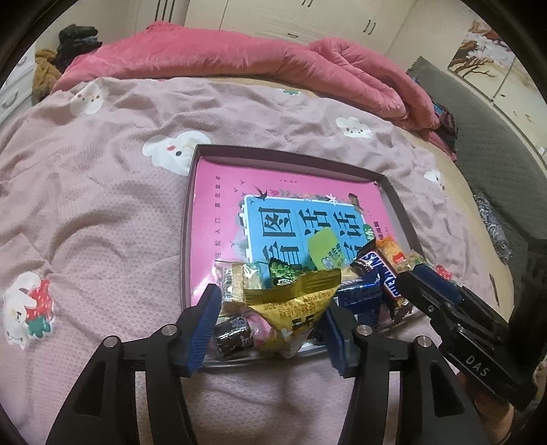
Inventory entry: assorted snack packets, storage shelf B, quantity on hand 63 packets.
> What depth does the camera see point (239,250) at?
approximately 20.4 cm
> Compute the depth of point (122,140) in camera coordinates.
approximately 21.8 cm
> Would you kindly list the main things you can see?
Snack packets, an open box, patterned bedding, a pink cloth and black gripper fingers
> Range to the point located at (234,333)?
approximately 14.2 cm
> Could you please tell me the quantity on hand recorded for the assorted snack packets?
63 packets
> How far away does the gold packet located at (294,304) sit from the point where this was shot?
approximately 8.7 cm
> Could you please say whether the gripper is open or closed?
Open, with its fingers apart
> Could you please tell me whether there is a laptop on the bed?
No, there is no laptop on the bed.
